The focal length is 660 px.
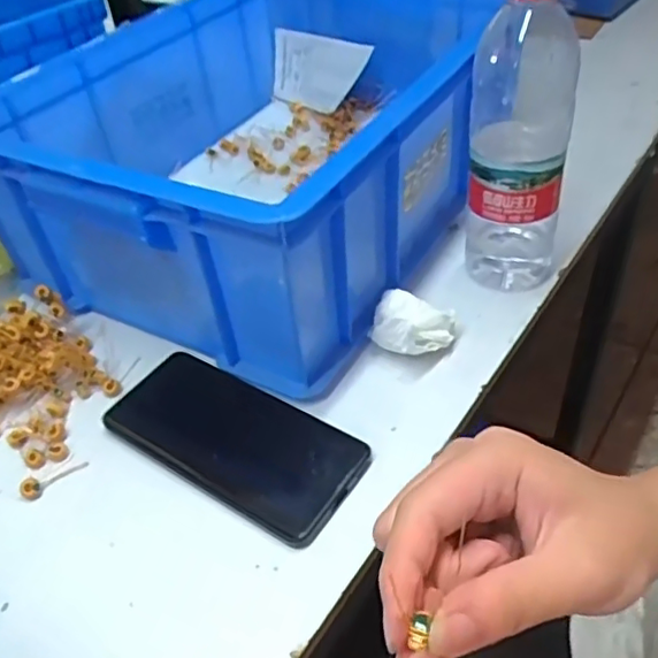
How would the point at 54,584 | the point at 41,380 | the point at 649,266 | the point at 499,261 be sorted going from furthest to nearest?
the point at 649,266 > the point at 499,261 > the point at 41,380 > the point at 54,584

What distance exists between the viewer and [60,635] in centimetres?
33.1

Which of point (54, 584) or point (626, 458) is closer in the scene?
point (54, 584)

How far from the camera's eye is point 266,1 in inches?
26.28

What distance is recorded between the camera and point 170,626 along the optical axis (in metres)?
0.332

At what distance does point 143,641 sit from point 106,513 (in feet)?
0.262

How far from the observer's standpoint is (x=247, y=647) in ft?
1.054

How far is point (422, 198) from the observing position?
50.9 cm

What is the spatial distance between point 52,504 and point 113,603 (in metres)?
0.080

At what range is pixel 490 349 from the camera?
461 millimetres

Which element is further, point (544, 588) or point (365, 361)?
point (365, 361)

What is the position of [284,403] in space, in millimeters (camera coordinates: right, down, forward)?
(-28, 47, 423)

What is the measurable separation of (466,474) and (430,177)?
0.321 meters

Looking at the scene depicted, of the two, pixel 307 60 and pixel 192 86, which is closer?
pixel 192 86

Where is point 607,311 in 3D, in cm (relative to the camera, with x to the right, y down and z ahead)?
(59.8, -3.8, 141.8)

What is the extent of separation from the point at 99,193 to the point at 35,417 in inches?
6.09

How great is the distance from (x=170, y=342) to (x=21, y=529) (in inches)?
6.21

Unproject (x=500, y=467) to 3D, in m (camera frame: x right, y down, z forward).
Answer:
(0.063, 0.051, 0.244)

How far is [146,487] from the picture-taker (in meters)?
0.388

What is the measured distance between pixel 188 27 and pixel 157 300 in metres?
0.286

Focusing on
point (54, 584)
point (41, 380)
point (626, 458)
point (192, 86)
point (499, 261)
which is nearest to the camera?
point (54, 584)

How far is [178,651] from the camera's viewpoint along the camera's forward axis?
0.323 meters

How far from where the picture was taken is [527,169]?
1.400ft
